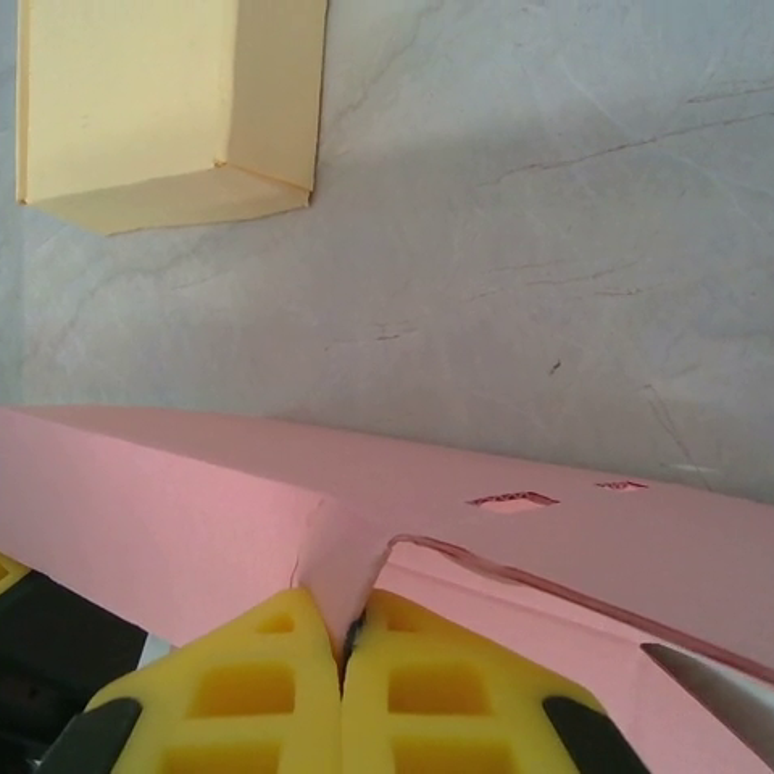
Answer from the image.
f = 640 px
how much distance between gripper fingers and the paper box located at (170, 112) 18.5 cm
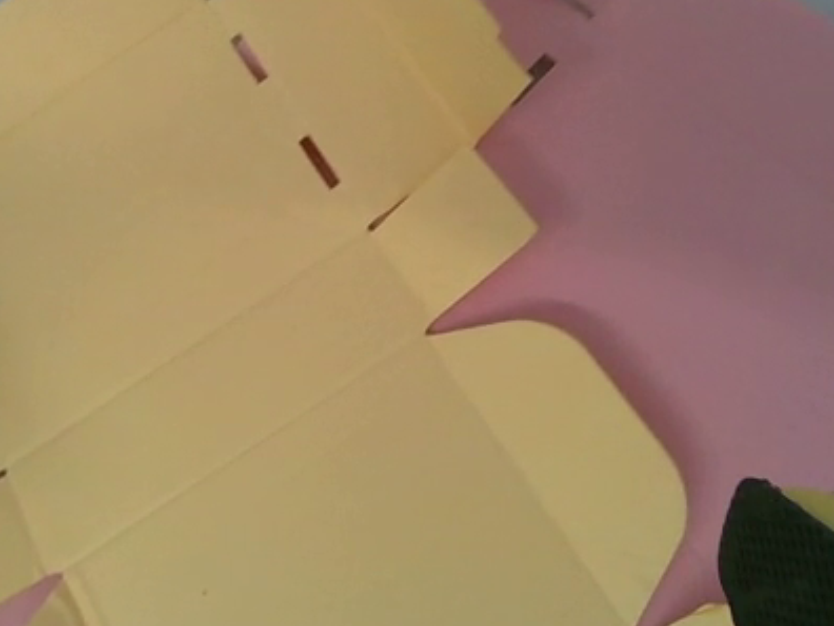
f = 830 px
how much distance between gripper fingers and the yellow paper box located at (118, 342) 21.0 cm
